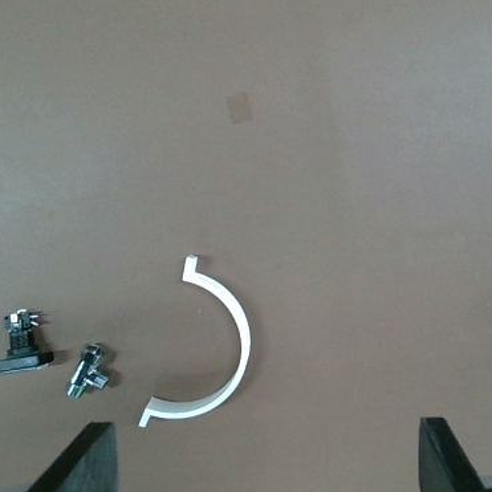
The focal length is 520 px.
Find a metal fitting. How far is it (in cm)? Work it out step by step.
Location: (88, 374)
Edges: (77, 367), (108, 380)
Span in the image = √((108 - 77)² + (380 - 367)²) = 34 px
True span ≈ 3.5 cm
Depth = focal length × true span / span in the image = 520 × 3.5 / 34 = 53.5 cm
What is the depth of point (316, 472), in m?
0.583
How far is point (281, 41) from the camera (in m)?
0.539
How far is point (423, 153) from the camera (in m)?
0.551
